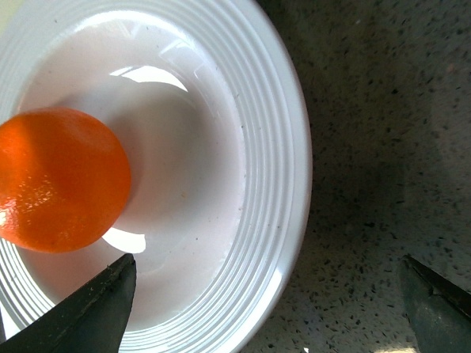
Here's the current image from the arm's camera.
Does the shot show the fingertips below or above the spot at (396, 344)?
above
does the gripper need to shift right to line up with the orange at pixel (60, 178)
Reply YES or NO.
NO
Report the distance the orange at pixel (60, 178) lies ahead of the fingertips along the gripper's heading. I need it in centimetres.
4.5
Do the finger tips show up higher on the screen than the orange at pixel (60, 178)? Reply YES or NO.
NO
